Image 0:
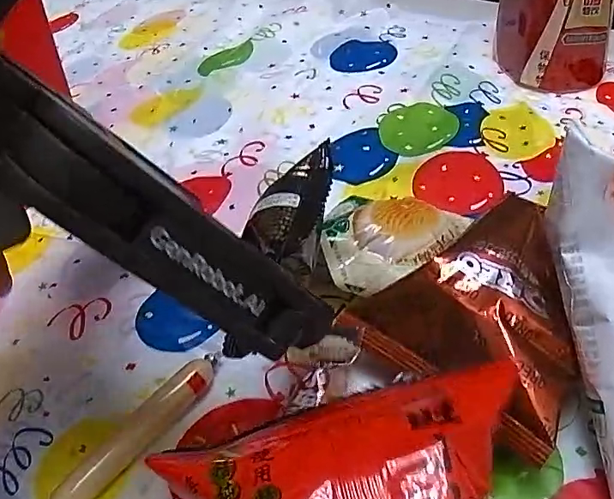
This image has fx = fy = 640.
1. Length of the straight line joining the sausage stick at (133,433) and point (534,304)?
Roughly 14.5 centimeters.
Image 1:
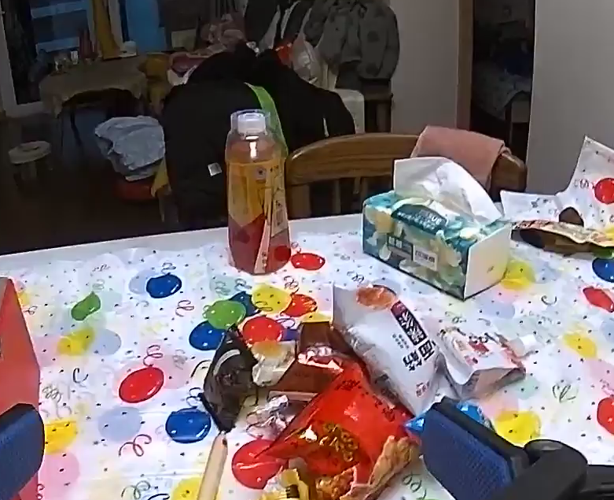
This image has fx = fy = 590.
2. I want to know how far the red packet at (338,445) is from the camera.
Roughly 37.3 centimeters.
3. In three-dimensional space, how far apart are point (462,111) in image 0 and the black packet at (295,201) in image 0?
Roughly 17.0 centimeters.
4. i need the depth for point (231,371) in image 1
Roughly 45.1 centimeters.
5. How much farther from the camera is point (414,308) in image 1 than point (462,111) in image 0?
25.7 centimeters.
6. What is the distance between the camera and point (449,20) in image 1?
Roughly 216.1 centimeters.
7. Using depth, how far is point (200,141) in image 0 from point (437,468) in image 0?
Roughly 26.2 centimeters.
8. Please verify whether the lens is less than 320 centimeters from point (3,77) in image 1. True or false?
False.
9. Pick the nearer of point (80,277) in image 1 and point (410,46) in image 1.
Point (80,277) in image 1.
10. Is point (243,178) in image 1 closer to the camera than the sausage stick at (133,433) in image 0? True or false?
False.
